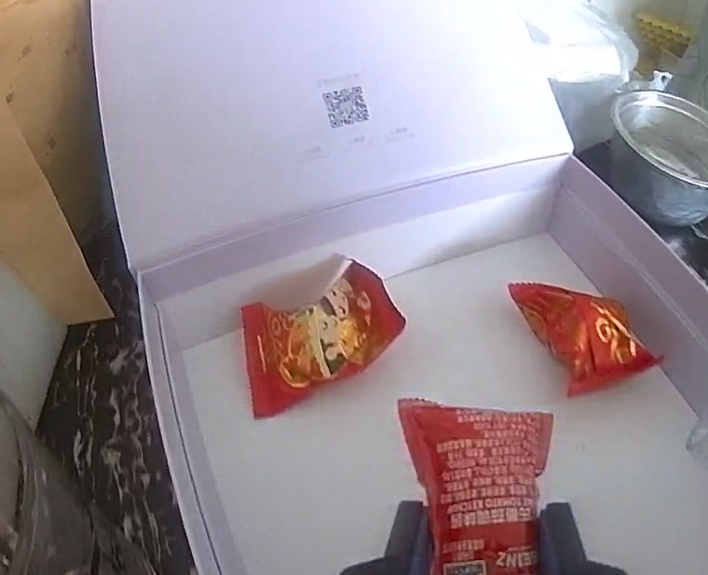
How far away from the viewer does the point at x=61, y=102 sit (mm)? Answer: Depth: 266 mm.
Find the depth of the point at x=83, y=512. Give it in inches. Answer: Maybe 5.6 in.
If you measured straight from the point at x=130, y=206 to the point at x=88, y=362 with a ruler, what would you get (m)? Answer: Roughly 0.093 m.
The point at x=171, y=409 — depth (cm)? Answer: The camera is 20.6 cm from the point at x=171, y=409.
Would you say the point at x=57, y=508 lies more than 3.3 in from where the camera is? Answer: Yes
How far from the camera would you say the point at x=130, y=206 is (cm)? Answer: 23.7 cm from the camera.
